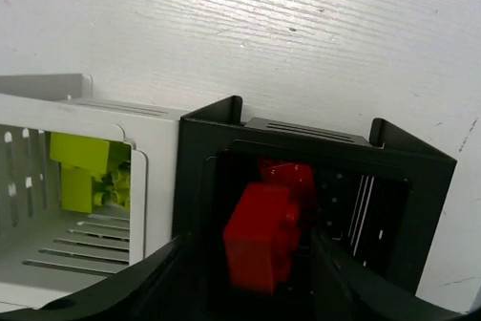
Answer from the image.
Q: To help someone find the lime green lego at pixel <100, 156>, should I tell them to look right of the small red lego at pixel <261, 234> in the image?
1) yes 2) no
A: 2
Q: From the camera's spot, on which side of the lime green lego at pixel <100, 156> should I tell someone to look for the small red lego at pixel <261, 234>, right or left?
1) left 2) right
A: 2
